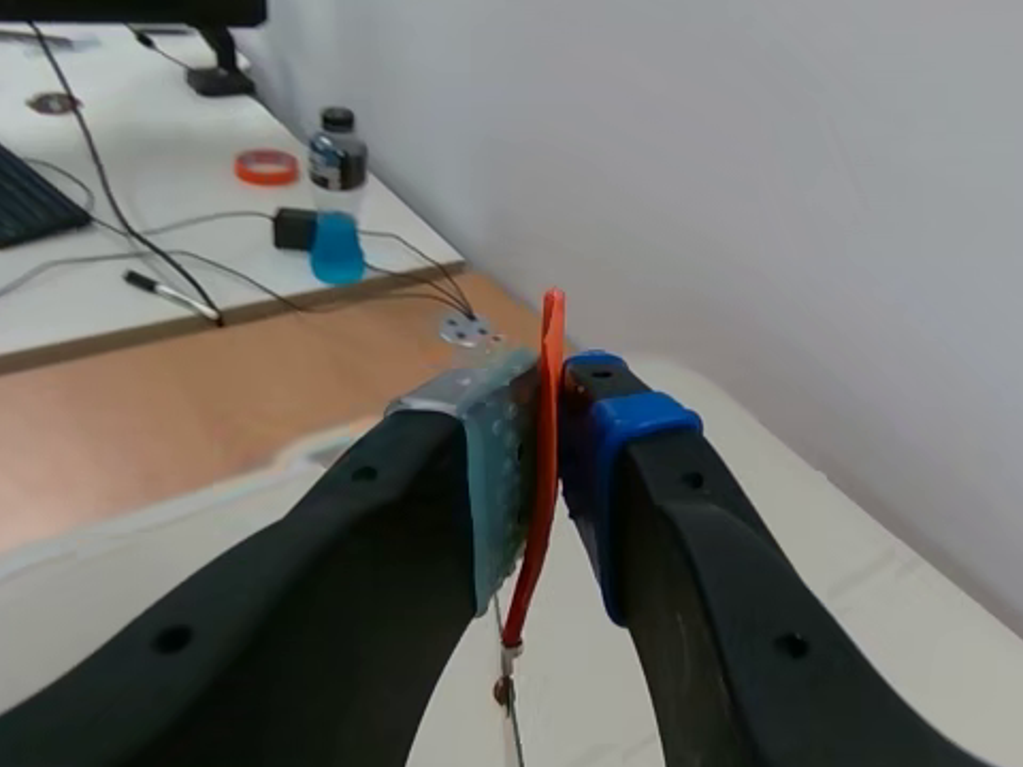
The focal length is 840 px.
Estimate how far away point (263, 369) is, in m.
0.92
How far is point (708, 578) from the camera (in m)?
0.07
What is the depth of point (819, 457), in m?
0.81
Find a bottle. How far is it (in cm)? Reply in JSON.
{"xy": [335, 145], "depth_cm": 96.3}
